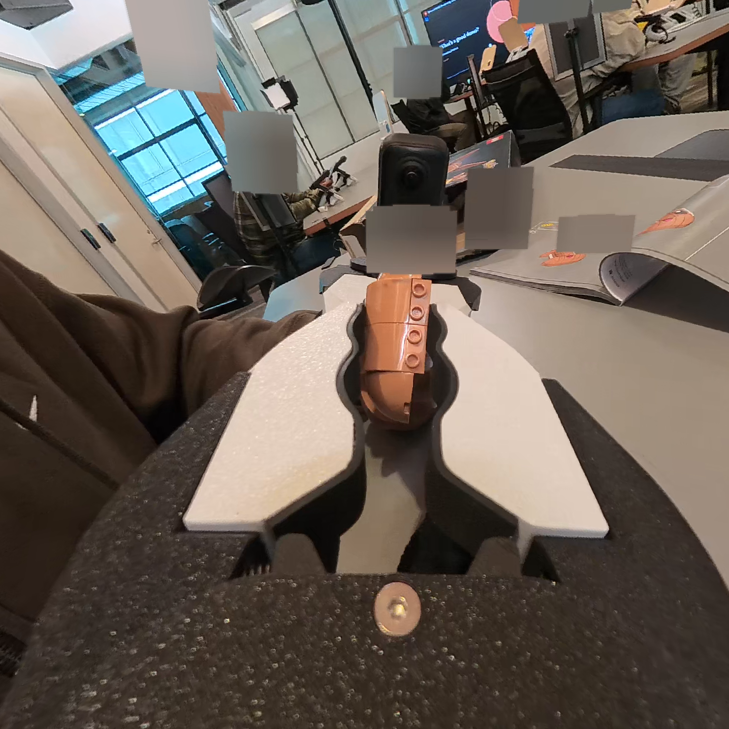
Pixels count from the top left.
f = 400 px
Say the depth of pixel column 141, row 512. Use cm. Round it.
roughly 7 centimeters
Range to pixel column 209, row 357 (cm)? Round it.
roughly 37 centimeters
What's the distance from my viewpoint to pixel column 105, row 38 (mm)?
roughly 3341 millimeters
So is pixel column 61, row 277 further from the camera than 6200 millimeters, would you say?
no
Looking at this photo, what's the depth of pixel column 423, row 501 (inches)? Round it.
roughly 10 inches
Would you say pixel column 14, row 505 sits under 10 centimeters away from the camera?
no
